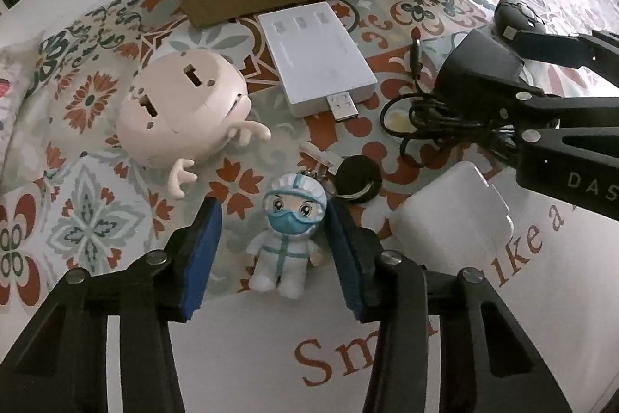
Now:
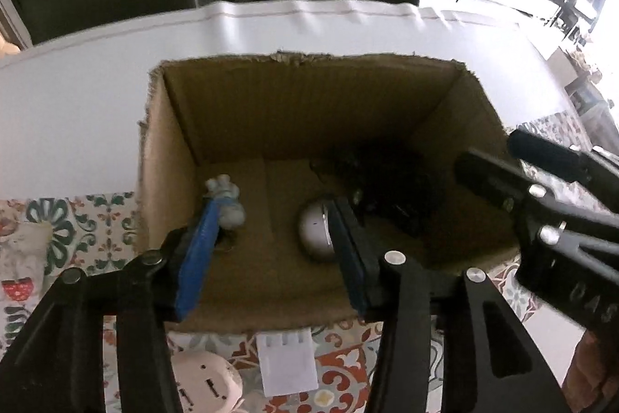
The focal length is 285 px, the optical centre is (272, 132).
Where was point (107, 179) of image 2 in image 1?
out of view
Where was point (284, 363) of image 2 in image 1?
[310, 48]
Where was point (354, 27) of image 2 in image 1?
out of view
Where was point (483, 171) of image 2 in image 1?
on the gripper
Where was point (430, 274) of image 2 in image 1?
on the gripper
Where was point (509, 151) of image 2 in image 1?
moved
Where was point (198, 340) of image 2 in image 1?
hidden
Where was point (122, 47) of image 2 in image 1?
out of view
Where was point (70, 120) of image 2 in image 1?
out of view
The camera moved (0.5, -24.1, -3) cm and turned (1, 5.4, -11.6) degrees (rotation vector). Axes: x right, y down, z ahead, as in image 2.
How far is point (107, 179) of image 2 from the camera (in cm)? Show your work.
In image 1: out of view, so can't triangulate
Depth: about 27.6 cm
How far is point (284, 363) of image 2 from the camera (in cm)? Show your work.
In image 1: (310, 48)
Lens distortion: too large to triangulate
Depth: about 18.7 cm
